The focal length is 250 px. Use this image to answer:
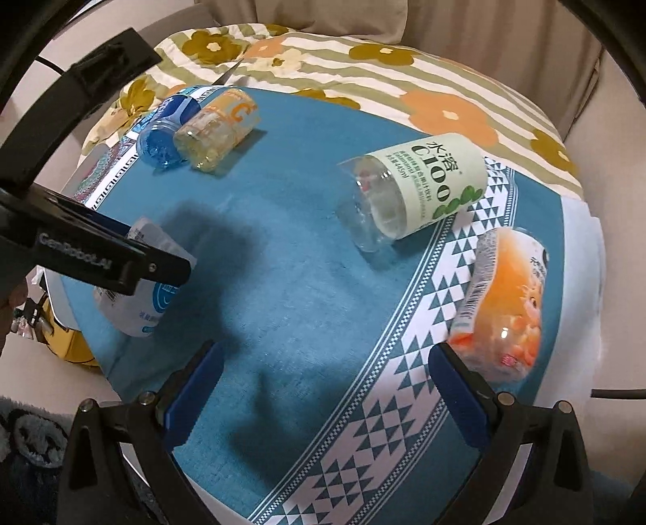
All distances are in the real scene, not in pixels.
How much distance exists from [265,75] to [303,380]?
87.2 cm

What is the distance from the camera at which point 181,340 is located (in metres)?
0.148

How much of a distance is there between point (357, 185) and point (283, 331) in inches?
3.91

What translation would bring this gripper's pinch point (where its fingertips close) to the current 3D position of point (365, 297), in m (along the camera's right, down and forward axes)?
(0.025, -0.021, 0.019)

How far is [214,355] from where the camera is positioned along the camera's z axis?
0.091 metres

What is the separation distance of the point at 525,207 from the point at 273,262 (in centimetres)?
22.8

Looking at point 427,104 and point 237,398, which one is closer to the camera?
point 237,398

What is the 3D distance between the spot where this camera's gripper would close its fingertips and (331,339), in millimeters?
13

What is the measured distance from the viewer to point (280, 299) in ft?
0.501

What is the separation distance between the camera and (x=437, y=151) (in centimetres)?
12.4

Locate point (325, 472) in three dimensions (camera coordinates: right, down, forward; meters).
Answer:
(0.001, 0.122, 0.113)

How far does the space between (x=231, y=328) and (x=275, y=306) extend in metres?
0.033

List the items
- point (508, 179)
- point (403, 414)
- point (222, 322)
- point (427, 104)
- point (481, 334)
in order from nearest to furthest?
1. point (481, 334)
2. point (403, 414)
3. point (222, 322)
4. point (508, 179)
5. point (427, 104)

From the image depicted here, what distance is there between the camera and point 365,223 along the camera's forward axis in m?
0.152

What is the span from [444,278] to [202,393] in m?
0.150

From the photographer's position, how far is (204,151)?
0.184m

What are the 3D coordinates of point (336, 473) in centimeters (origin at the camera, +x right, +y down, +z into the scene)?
(0.8, 12.2, 11.2)

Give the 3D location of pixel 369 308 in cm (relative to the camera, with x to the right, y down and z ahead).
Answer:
(2.8, 2.2, 14.6)

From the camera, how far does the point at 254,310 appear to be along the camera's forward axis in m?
0.152

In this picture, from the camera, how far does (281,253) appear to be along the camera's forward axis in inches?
6.43

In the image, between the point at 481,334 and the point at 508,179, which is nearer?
the point at 481,334

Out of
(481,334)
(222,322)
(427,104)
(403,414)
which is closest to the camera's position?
(481,334)

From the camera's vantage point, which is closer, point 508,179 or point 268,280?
point 268,280

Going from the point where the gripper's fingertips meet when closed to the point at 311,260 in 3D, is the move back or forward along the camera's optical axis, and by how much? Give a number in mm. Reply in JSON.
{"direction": "forward", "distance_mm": 30}

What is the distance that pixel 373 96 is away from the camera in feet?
1.656

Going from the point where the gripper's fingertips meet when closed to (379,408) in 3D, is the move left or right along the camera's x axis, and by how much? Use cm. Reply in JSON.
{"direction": "right", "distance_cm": 3.2}

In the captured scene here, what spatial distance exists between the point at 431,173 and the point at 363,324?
0.317 feet
